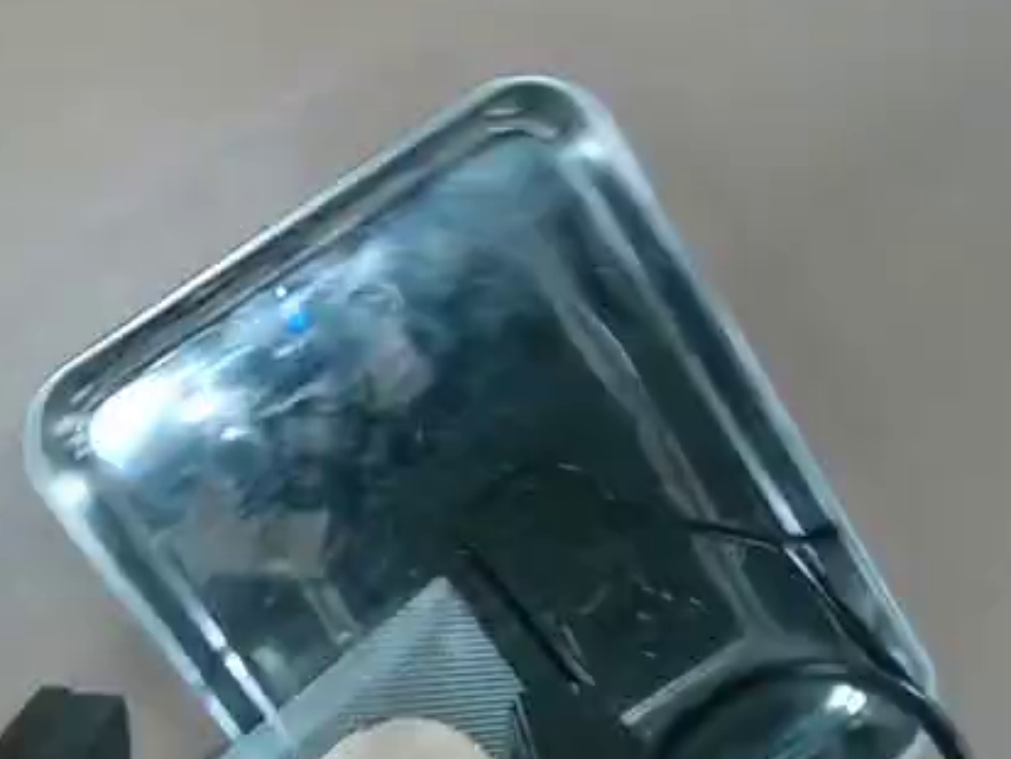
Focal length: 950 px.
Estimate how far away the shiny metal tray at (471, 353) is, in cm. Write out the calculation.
Real size ≈ 20.5 cm
Edge pixels: (199, 690), (753, 357)
Apparent size = √((753 - 199)² + (690 - 357)²) = 646 px
Depth = focal length · real size / apparent size = 950 · 20.5 / 646 = 30.1 cm
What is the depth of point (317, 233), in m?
0.301
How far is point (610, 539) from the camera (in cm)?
32.2
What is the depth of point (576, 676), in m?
0.326
